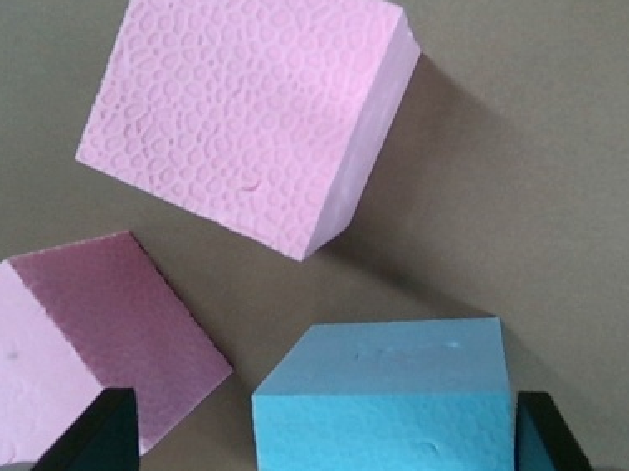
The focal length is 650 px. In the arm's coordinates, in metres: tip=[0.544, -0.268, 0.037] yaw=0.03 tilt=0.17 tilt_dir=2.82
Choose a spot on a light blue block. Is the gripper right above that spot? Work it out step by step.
Light blue block: at (387, 445)
Where the gripper would land: (326, 427)
Offset right in the image ≈ 0.019 m
Offset up in the image ≈ 0.005 m (as if seen from straight overhead; perspective puts the point's pixel below the landing spot)
Image right, in the arm's axes = (cos(yaw), sin(yaw)) = (cos(0.03), sin(0.03)) = (1.000, 0.030)
Image up, in the arm's axes = (-sin(yaw), cos(yaw)) = (-0.030, 1.000)
Move = offset right × image right + offset up × image up = 0.019 × (1.000, 0.030) + 0.005 × (-0.030, 1.000) = (0.019, 0.006) m
Target = tip + move = (0.544, -0.268) + (0.019, 0.006) = (0.563, -0.262) m
Length of the move = √(0.019² + 0.006²) = 0.01992 m
Lined up (within 0.02 m)? 0.01992 < 0.02, so yes
